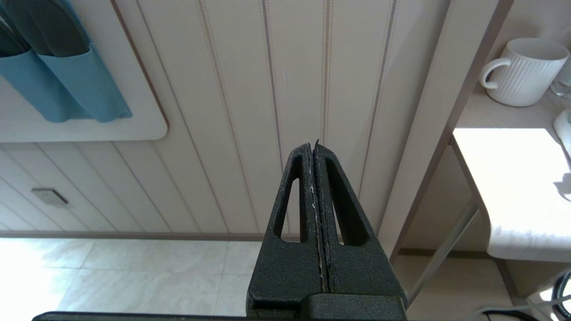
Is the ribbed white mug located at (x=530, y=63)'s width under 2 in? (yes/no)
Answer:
No
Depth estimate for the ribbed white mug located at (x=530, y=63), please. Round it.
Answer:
Roughly 45 cm
